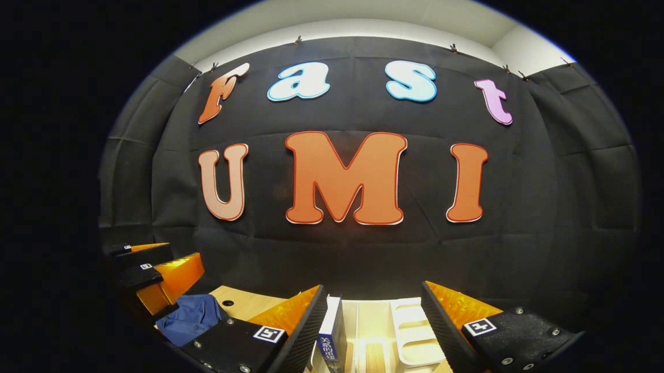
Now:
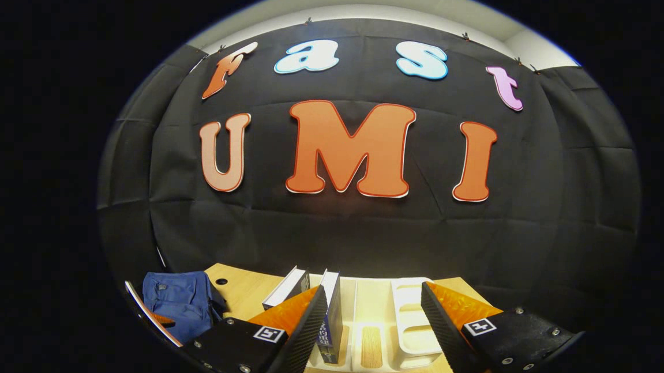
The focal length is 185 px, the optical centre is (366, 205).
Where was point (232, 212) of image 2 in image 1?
[235, 239]
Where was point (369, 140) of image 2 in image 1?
[363, 171]
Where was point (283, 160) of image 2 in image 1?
[282, 191]
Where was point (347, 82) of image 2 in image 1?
[339, 110]
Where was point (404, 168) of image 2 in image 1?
[398, 195]
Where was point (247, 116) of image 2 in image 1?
[244, 147]
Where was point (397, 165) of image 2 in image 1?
[391, 194]
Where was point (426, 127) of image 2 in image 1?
[417, 153]
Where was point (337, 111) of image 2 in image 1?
[331, 142]
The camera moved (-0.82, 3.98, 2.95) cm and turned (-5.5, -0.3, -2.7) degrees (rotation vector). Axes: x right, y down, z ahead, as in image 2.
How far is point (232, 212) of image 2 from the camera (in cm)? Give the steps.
Match in image 1: (235, 239)
Lens distortion: too large to triangulate
Depth by eye ≈ 55.1 cm
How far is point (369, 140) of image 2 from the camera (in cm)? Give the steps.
Match in image 1: (363, 171)
Lens distortion: too large to triangulate
Depth by eye ≈ 48.8 cm
